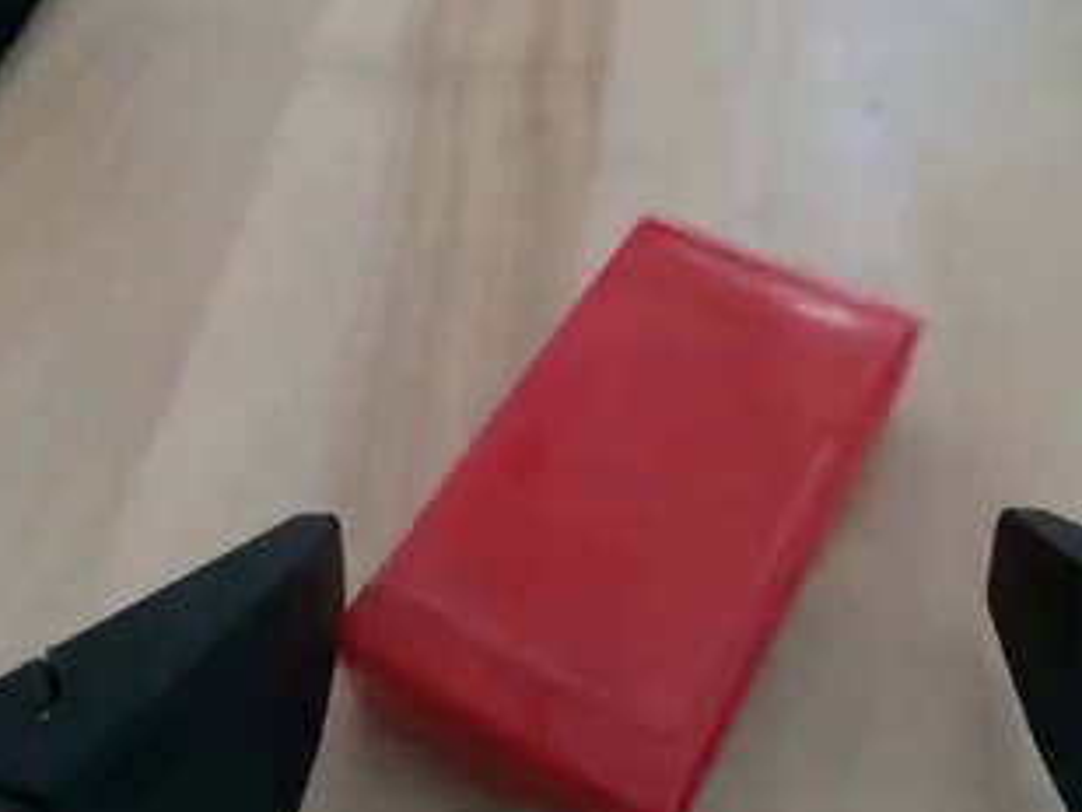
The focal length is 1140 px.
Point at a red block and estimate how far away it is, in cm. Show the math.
Location: (569, 607)
Opposite edges: (479, 442), (789, 597)
Apparent size = sqrt((789 - 479)^2 + (597 - 442)^2) = 347 px
True size: about 3.3 cm
Distance from the camera = focal length * true size / apparent size = 1140 * 3.3 / 347 = 10.8 cm
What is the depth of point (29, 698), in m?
0.07
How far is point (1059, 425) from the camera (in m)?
0.13
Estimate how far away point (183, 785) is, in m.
0.07
